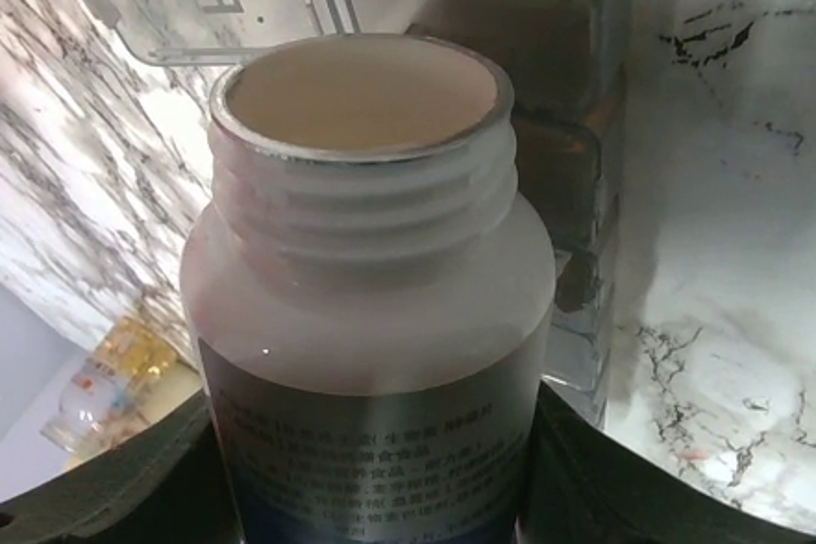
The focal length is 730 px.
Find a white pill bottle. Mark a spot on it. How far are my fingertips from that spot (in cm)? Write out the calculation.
Where the fingertips would meet: pixel (384, 374), depth ~ 14.9 cm
White pill bottle: pixel (367, 265), depth ~ 7.8 cm
Forward = object depth - fingertip depth = 7.8 - 14.9 = -7.1 cm
Right of the fingertips ~ 0.1 cm
Down from the fingertips ~ -2.1 cm
Distance = sqrt(forward**2 + right**2 + down**2) = sqrt((-7.1)**2 + 0.1**2 + (-2.1)**2) = 7.4 cm
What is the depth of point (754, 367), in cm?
16.5
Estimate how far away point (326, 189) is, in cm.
7.3
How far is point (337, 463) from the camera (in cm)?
9.0
